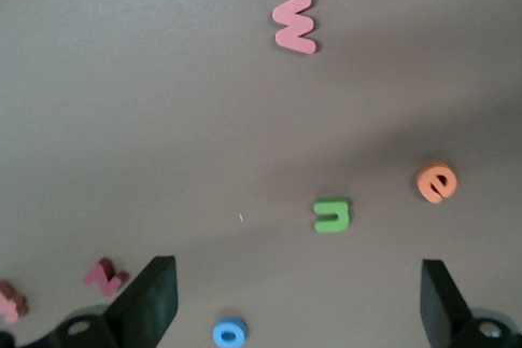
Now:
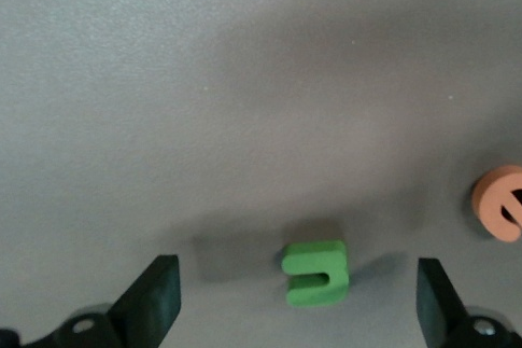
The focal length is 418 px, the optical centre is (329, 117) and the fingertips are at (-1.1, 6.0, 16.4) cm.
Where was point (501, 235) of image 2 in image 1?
[430, 199]
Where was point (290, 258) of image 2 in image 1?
[318, 205]
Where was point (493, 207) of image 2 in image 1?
[426, 184]
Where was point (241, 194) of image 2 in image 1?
[294, 169]
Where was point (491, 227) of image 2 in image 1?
[425, 195]
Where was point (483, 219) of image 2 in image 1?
[421, 190]
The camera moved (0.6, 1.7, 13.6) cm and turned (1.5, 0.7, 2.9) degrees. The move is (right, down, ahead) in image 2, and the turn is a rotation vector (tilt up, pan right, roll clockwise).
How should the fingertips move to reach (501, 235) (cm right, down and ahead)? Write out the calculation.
Match in image 1: (430, 199)
Lens distortion: small
With the camera's turn undone = (430, 199) rotated by (-1.5, -0.7, -2.9) degrees = (429, 205)
Parallax in x = 429 - 501 = -72 px
Pixels from centre = 429 - 329 = 100 px
Depth = (focal length * move right - pixels from centre * move ahead) / parallax = (418 * 0.6 - 100 * 13.6) / (-72) = (250.8 - 1360) / (-72) = -1109.2 / (-72) = 15.4 cm
Right of the camera = (x - centre x) * depth / focal length = (501 - 329) * 15.4 / 418 = 6.3 cm
Down from the camera = (y - centre y) * depth / focal length = (235 - 117) * 15.4 / 418 = 4.3 cm
From the fingertips = (right, down, depth) - fingertips = (6.3, 4.3, 15.4) - (-1.1, 6.0, 16.4) = (7.4, -1.7, -1.0) cm
Would the fingertips close on that exact spot? no
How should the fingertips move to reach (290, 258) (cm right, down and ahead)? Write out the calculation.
Match in image 1: (318, 205)
Lens distortion: small
With the camera's turn undone = (318, 205) rotated by (-1.5, -0.7, -2.9) degrees = (318, 217)
Parallax in y = 217 - 258 = -41 px
Pixels from centre = 217 - 117 = 100 px
Depth = (focal length * move down - pixels from centre * move ahead) / parallax = (418 * 1.7 - 100 * 13.6) / (-41) = (710.6 - 1360) / (-41) = -649.4 / (-41) = 15.8 cm
Right of the camera = (x - centre x) * depth / focal length = (290 - 329) * 15.8 / 418 = -1.5 cm
Down from the camera = (y - centre y) * depth / focal length = (258 - 117) * 15.8 / 418 = 5.3 cm
From the fingertips = (right, down, depth) - fingertips = (-1.5, 5.3, 15.8) - (-1.1, 6.0, 16.4) = (-0.4, -0.7, -0.6) cm
Would the fingertips close on that exact spot? yes
